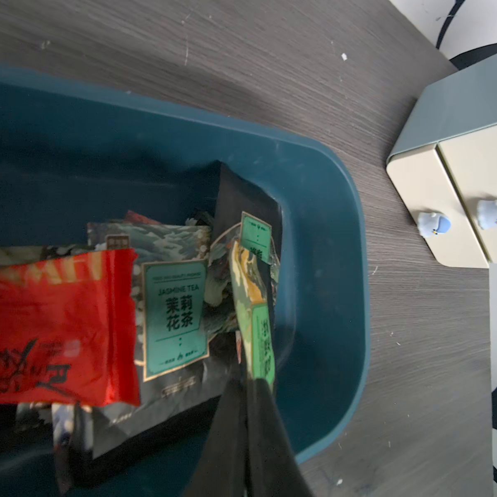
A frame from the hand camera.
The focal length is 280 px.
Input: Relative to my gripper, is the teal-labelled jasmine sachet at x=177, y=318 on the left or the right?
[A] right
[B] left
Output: B
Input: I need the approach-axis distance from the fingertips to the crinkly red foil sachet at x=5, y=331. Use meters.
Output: 0.017m
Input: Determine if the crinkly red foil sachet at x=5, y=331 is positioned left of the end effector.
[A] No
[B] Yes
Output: B
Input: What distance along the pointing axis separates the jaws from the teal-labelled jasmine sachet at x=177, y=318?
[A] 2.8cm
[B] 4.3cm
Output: B
